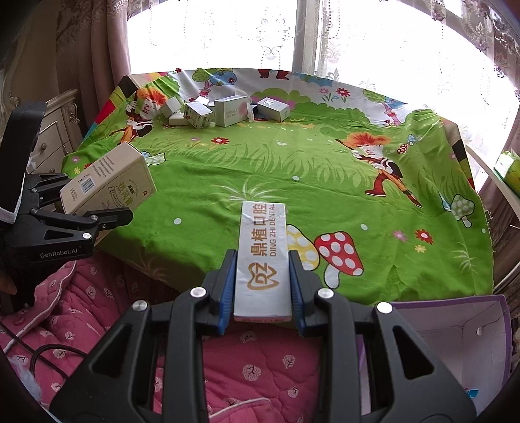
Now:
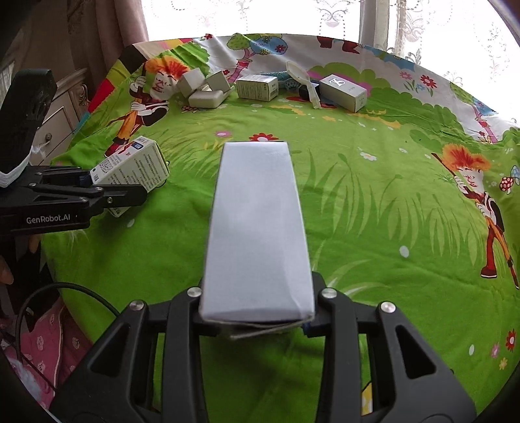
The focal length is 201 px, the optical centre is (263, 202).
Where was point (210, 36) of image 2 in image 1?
[179, 70]
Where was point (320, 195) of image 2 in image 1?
[249, 160]
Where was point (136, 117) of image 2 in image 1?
[132, 130]
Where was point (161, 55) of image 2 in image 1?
[147, 86]
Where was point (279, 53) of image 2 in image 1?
[231, 84]
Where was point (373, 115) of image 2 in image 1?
[294, 121]
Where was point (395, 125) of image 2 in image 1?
[309, 126]
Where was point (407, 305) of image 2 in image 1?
[297, 197]
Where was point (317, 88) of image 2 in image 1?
[255, 108]
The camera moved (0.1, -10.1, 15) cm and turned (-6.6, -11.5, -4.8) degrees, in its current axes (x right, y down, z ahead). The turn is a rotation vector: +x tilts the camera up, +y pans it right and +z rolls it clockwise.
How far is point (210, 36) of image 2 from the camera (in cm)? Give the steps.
Same point in image 1: (179, 70)
Lens distortion: too large to triangulate
Depth ≈ 40.0 cm
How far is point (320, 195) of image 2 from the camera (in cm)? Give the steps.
Same point in image 1: (249, 160)
Lens distortion: small
Without the rotation = (249, 160) rotated by (6.6, 11.5, 4.8) degrees = (294, 135)
Shift in y = 135 − 195 = -60 px
Pixels from centre = 135 − 202 = -67 px
Depth = (focal length × move down − pixels from centre × move ahead) ÷ shift = (201 × (-10.1) − (-67) × 15) ÷ (-60) = (-2030.1 − (-1005)) ÷ (-60) = -1025.1 ÷ (-60) = 17.1 cm
